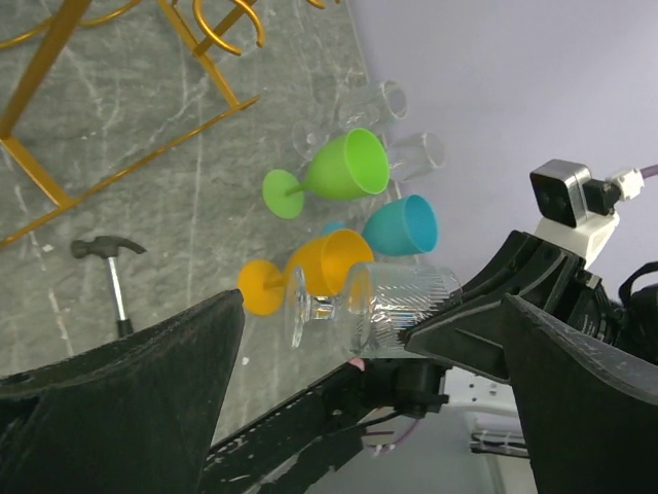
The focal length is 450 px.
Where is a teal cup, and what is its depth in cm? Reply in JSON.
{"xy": [402, 224], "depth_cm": 59.6}
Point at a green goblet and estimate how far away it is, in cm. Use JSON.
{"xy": [333, 176], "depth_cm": 53.9}
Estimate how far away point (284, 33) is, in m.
0.713
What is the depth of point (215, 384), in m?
0.126
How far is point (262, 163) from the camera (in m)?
0.633
